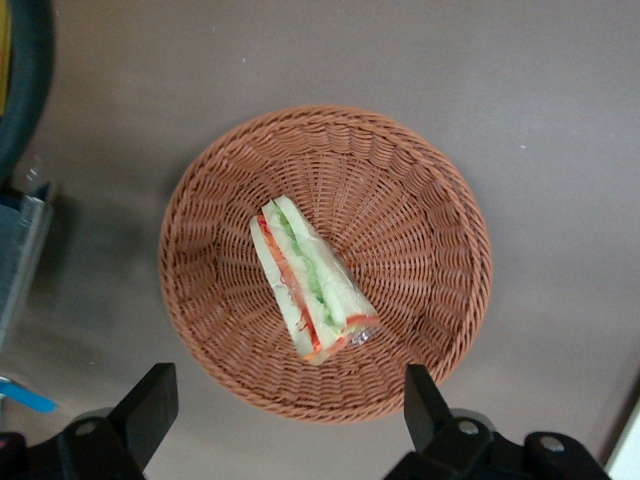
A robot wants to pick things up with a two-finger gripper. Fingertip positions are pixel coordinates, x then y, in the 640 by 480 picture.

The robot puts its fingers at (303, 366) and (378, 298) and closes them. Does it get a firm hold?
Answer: Yes

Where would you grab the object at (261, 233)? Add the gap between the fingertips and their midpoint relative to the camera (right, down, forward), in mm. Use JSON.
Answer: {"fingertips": [[274, 338], [359, 274]], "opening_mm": 85, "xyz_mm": [-6, 47, 294]}

